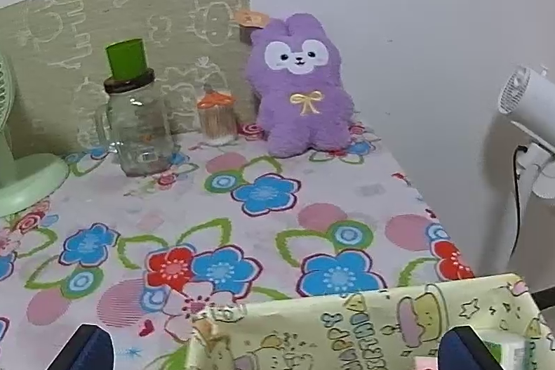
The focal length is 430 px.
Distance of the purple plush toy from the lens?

about 58.6 cm

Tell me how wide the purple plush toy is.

about 12.0 cm

